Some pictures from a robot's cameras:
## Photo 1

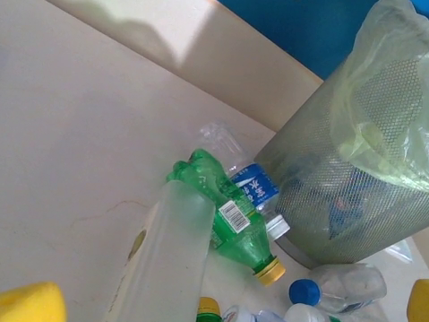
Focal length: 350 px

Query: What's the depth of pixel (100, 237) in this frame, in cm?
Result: 31.0 centimetres.
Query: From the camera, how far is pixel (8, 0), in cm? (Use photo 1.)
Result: 44.5 centimetres.
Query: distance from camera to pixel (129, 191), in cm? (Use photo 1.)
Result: 36.4 centimetres.
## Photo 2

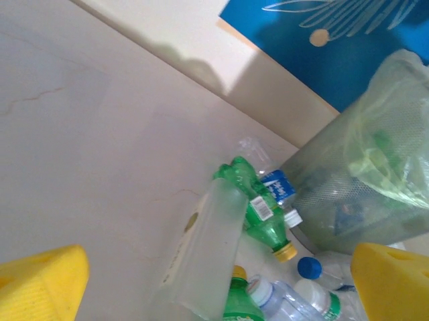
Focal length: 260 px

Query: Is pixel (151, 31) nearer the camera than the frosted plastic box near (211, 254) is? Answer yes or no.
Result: No.
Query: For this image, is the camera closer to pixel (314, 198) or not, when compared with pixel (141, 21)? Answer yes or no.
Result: Yes.
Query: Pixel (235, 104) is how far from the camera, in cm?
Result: 64.1 centimetres.
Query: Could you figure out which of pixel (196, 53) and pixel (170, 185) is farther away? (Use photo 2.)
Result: Pixel (196, 53).
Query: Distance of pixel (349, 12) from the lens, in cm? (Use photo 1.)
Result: 56.6 centimetres.
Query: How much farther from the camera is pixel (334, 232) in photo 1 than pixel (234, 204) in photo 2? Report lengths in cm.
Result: 9.0 centimetres.
